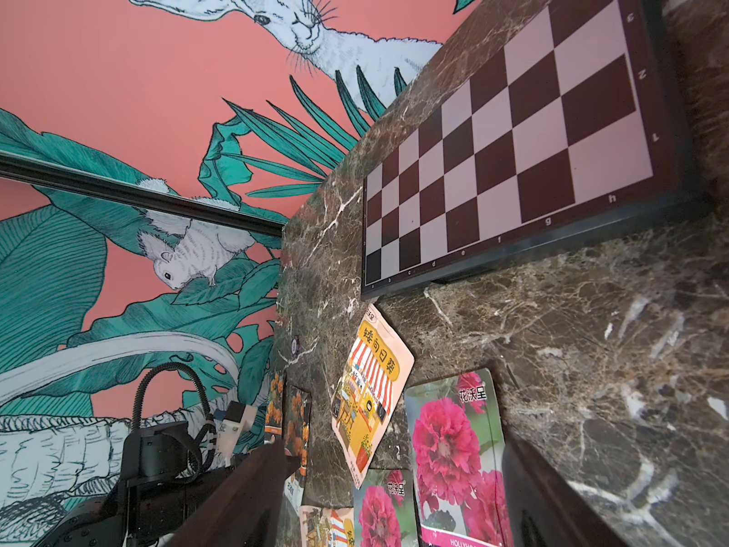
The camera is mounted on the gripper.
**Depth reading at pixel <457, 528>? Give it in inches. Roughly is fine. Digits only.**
9

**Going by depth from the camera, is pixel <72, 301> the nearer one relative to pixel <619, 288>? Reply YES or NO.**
NO

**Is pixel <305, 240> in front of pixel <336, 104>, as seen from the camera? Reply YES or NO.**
NO

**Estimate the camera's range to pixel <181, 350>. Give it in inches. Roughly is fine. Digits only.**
28

